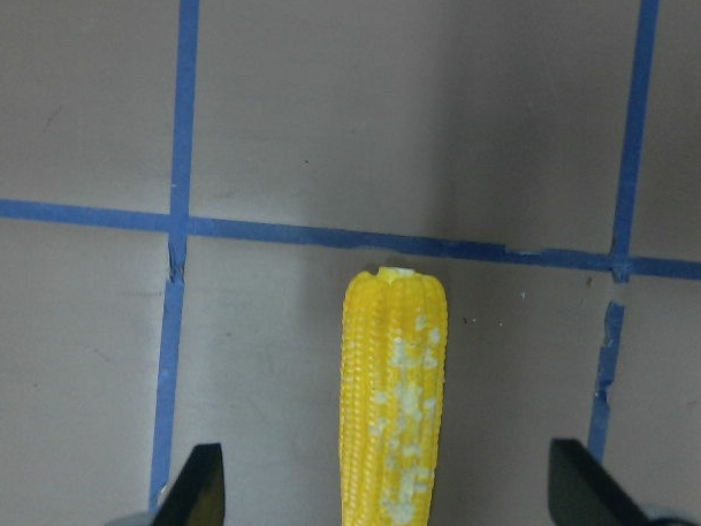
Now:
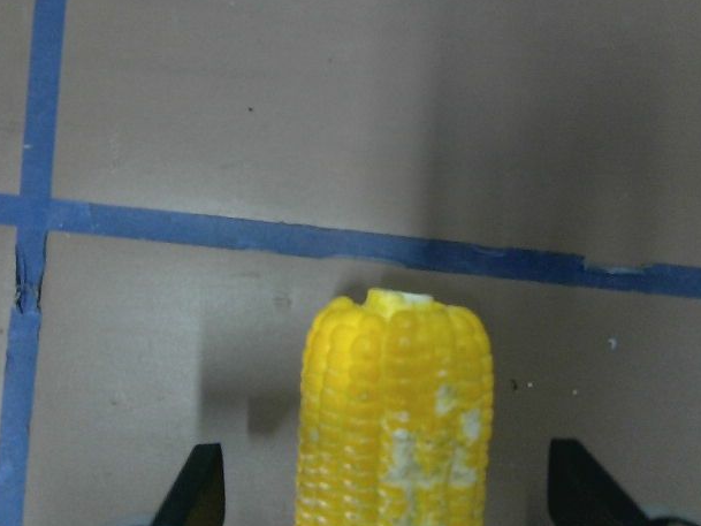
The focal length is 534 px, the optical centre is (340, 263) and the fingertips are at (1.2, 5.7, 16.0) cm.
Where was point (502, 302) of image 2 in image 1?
[457, 272]
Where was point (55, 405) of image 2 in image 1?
[193, 336]
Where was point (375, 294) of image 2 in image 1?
[383, 269]
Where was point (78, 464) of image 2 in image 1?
[207, 370]
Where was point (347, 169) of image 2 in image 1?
[364, 196]
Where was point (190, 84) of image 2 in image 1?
[270, 147]
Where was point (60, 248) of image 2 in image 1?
[195, 244]
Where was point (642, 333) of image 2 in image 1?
[541, 289]
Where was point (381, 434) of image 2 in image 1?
[388, 341]
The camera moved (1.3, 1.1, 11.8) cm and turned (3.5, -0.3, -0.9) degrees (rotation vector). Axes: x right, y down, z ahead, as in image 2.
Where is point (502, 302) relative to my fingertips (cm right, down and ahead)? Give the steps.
Match in image 1: (457, 272)
Lens distortion: small
With the camera's turn undone = (457, 272) rotated by (-3.5, 0.3, 0.9) degrees = (460, 307)
Parallax in x = 460 - 502 = -42 px
Pixels from centre = 460 - 340 = 120 px
Depth = (focal length * move right - pixels from centre * move ahead) / parallax = (534 * 1.3 - 120 * 11.8) / (-42) = (694.2 - 1416) / (-42) = -721.8 / (-42) = 17.2 cm
Right of the camera = (x - centre x) * depth / focal length = (502 - 340) * 17.2 / 534 = 5.2 cm
Down from the camera = (y - centre y) * depth / focal length = (302 - 263) * 17.2 / 534 = 1.3 cm
Offset = (right, down, depth) - fingertips = (5.2, 1.3, 17.2) - (1.2, 5.7, 16.0) = (4.0, -4.4, 1.2) cm
Between the fingers? no
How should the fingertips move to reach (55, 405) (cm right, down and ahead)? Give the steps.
Match in image 1: (193, 336)
Lens distortion: small
With the camera's turn undone = (193, 336) rotated by (-3.5, 0.3, 0.9) degrees = (193, 367)
Parallax in x = 193 - 55 = 138 px
Pixels from centre = 193 - 340 = -147 px
Depth = (focal length * move right - pixels from centre * move ahead) / parallax = (534 * 1.3 - (-147) * 11.8) / 138 = (694.2 - (-1734.6)) / 138 = 2428.8 / 138 = 17.6 cm
Right of the camera = (x - centre x) * depth / focal length = (55 - 340) * 17.6 / 534 = -9.4 cm
Down from the camera = (y - centre y) * depth / focal length = (405 - 263) * 17.6 / 534 = 4.7 cm
Offset = (right, down, depth) - fingertips = (-9.4, 4.7, 17.6) - (1.2, 5.7, 16.0) = (-10.6, -1.0, 1.6) cm
Between the fingers? no
